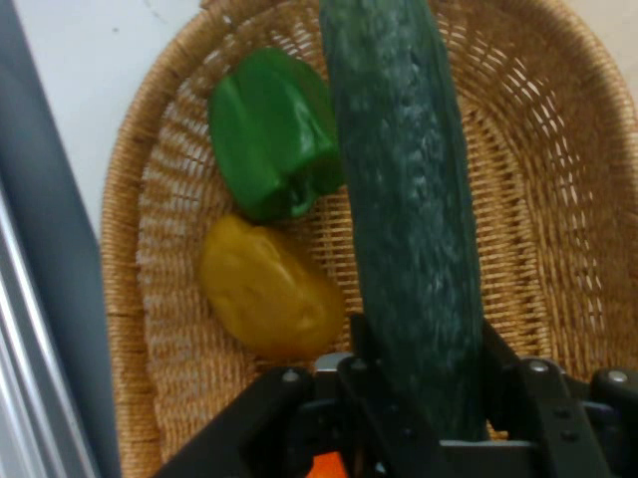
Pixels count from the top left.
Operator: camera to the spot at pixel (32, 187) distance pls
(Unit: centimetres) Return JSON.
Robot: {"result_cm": 54.2}
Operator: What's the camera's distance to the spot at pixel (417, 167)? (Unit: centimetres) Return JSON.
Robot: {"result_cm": 13.6}
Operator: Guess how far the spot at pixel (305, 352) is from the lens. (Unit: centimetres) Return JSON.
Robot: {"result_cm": 31.6}
